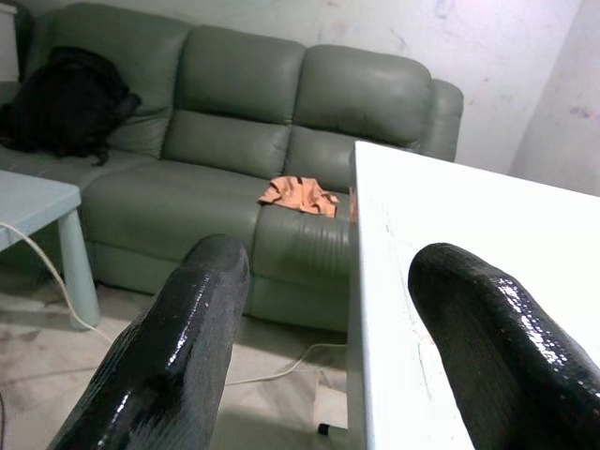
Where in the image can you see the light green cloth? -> Not in the image
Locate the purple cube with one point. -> Can't see any purple cube
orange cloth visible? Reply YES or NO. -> YES
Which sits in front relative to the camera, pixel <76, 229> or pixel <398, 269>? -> Pixel <398, 269>
